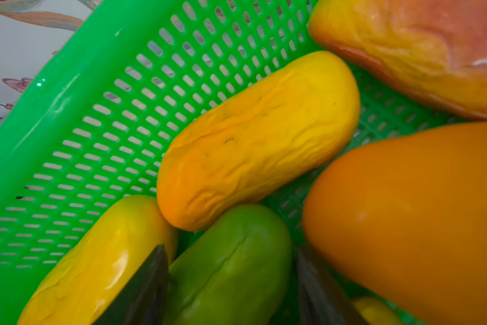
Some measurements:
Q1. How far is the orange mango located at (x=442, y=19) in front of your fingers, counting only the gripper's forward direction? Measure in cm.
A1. 2.7cm

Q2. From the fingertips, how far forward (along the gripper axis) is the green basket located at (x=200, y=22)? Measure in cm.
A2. 4.6cm

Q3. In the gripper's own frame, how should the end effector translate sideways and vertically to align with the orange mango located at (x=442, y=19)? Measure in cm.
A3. right by 7.5cm and up by 8.8cm

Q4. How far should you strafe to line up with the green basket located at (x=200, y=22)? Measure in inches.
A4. left by 0.7in

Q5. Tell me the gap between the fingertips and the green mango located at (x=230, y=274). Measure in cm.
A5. 2.1cm

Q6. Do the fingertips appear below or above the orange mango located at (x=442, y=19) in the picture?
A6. below

